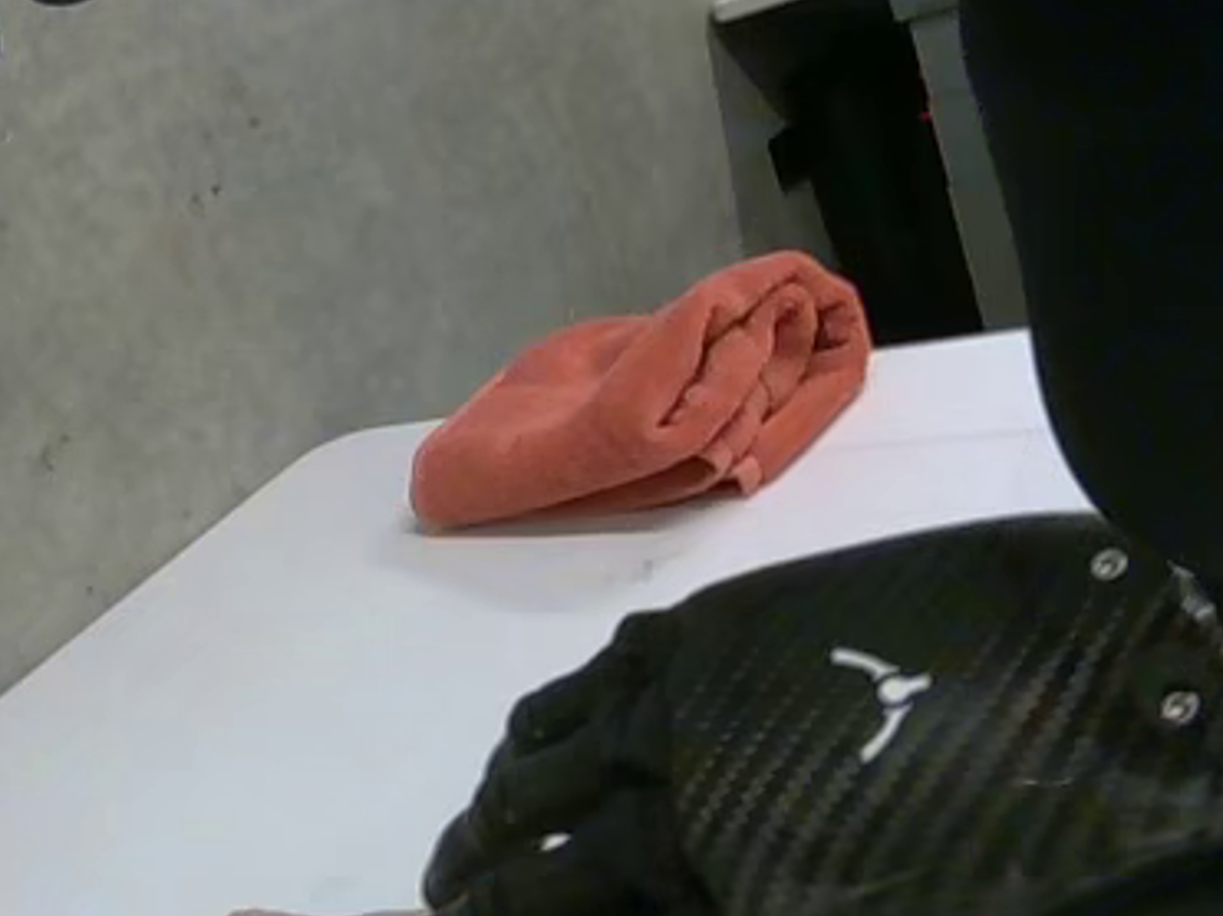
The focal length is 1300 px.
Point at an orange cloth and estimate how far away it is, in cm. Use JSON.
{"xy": [657, 397], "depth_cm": 61.4}
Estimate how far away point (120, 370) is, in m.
0.869
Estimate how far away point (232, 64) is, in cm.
99.6
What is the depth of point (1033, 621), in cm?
21.0
